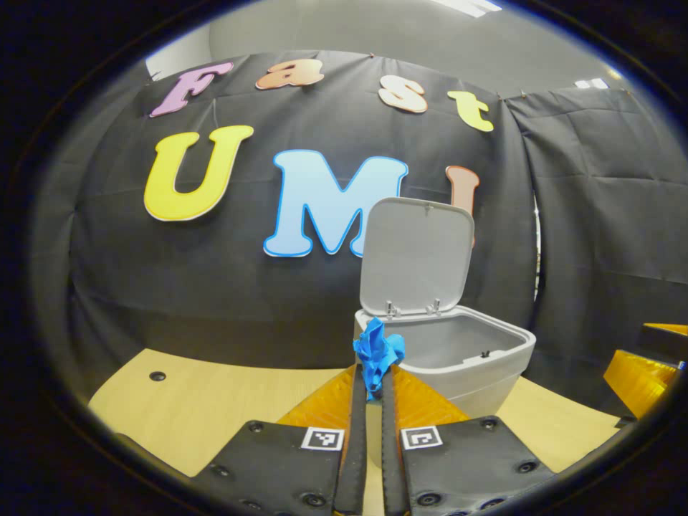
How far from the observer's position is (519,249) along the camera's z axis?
77.1 centimetres

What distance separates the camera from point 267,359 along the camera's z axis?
22.84 inches

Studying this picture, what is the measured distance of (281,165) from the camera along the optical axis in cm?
57.1

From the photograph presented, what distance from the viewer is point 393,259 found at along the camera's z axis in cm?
37.2

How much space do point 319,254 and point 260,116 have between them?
1.733 ft

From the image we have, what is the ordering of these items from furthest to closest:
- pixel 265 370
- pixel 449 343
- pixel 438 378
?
pixel 265 370
pixel 449 343
pixel 438 378

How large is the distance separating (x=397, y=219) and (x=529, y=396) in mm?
616

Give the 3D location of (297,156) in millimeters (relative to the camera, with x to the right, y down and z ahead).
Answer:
(-138, -323, 580)

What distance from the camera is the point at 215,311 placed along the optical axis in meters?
0.546

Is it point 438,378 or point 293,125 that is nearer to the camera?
point 438,378

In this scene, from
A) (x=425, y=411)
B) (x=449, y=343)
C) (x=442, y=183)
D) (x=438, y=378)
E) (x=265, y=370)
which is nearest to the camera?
(x=425, y=411)

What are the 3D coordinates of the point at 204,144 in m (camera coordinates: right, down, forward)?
(-0.433, -0.388, 0.519)

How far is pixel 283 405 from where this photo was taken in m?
0.406

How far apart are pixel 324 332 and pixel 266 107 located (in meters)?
0.807

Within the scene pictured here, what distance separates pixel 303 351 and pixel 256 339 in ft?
0.463

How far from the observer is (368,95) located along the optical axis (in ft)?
2.061

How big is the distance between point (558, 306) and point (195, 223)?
1.292 meters

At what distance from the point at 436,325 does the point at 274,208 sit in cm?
50.1

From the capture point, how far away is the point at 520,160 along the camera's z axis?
0.790m

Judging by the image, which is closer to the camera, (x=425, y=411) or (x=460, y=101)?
(x=425, y=411)

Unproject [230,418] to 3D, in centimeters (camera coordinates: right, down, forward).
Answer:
(-25.6, 37.6, 32.5)

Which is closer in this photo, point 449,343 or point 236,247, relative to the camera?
point 449,343

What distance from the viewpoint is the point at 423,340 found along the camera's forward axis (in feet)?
1.237
